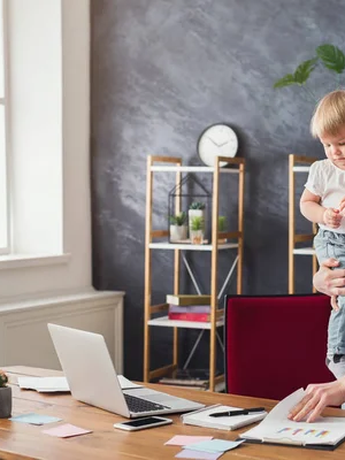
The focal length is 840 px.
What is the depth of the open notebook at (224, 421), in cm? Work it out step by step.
Edge pixels: (183, 415), (258, 422)
Actual size: about 20.3 cm
Size in the image = sqrt((258 - 183)^2 + (422 - 415)^2) = 75 px
Distance = focal length * actual size / size in the image = 840 * 20.3 / 75 = 227.4 cm
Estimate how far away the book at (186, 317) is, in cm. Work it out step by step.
Edge pixels: (168, 316), (210, 317)
Actual size: about 24.3 cm
Size in the image = sqrt((210 - 168)^2 + (317 - 316)^2) = 42 px
Distance = focal length * actual size / size in the image = 840 * 24.3 / 42 = 486.0 cm
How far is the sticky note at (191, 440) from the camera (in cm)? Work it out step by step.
Edge pixels: (168, 440), (210, 439)
Actual size: about 10.5 cm
Size in the image = sqrt((210 - 168)^2 + (440 - 439)^2) = 42 px
Distance = focal length * actual size / size in the image = 840 * 10.5 / 42 = 210.0 cm
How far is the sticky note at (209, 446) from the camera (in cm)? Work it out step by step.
Edge pixels: (185, 445), (239, 445)
Actual size: about 13.1 cm
Size in the image = 239 - 185 = 54 px
Distance = focal length * actual size / size in the image = 840 * 13.1 / 54 = 203.8 cm
